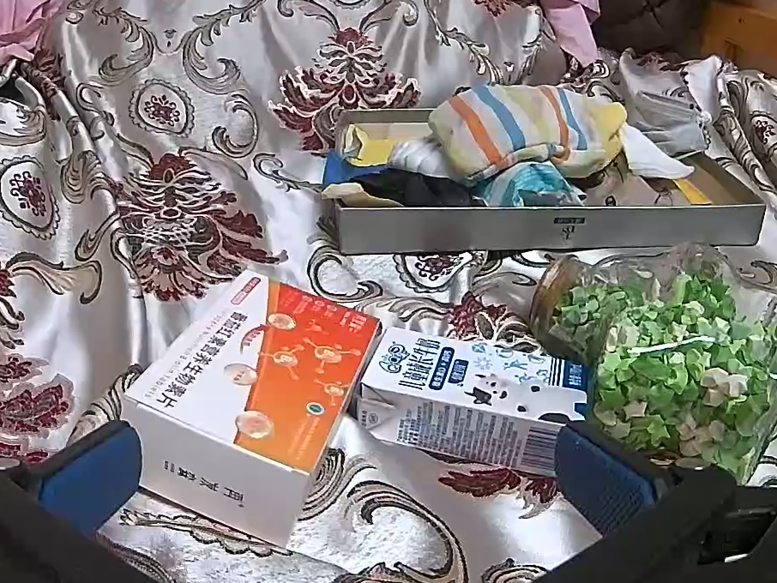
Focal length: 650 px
Looking through the camera, how would the blue-and-white milk carton at (x=470, y=398) have to move, left/right, up/down and forward/back, to end up at the orange-and-white box at (x=255, y=393)? Report lengths in centimetres. Positive means right and up and forward. Answer in JSON. -> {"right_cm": -9, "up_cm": 1, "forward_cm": -5}
Which way does the striped sock have to go in the picture to reach the blue-and-white milk carton at (x=470, y=398)? Up or down? Answer in JSON. -> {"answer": "down"}
Should the striped sock be moved right or left so that it lands in the horizontal middle of the photo? Answer in JSON. -> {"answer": "left"}
